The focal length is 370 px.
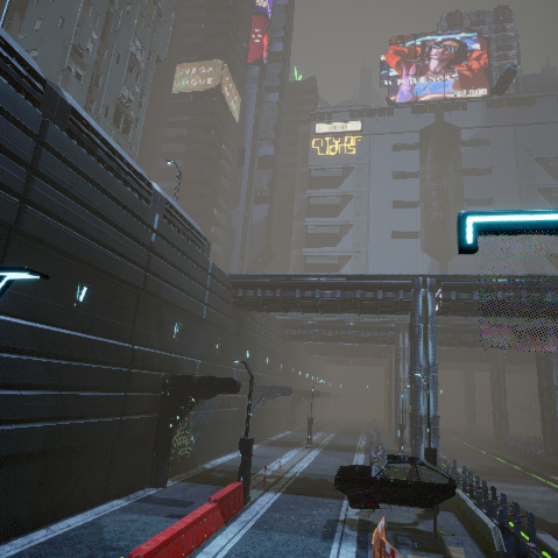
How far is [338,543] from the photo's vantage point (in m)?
10.9

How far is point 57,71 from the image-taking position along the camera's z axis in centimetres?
3059

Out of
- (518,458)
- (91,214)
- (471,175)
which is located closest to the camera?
(91,214)

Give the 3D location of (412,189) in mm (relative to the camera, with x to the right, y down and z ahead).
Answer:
(24844, -16267, 68295)

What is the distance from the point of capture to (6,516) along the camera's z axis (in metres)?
10.3

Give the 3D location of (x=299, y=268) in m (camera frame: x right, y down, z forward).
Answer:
(4.28, -1.78, 71.87)

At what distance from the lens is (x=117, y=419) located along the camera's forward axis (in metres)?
14.4

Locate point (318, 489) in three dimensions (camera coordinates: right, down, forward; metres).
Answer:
(1.94, 10.16, 17.14)

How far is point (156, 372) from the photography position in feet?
56.5

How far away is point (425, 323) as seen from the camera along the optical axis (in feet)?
81.2

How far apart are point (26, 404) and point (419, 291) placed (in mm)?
20331

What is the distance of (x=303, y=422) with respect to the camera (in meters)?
54.9

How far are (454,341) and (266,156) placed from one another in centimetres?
5051

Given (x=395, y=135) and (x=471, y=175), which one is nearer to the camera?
(x=471, y=175)

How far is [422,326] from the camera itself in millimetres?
22266

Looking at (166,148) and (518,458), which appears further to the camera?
(166,148)

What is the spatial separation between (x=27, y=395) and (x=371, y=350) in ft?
150

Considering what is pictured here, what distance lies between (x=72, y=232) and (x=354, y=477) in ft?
40.1

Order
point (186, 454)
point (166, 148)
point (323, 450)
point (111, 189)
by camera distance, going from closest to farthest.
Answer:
1. point (111, 189)
2. point (186, 454)
3. point (323, 450)
4. point (166, 148)

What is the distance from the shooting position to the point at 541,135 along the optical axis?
65618mm

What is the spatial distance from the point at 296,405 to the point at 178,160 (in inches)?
1639

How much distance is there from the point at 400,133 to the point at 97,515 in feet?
249

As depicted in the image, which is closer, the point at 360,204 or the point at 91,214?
the point at 91,214
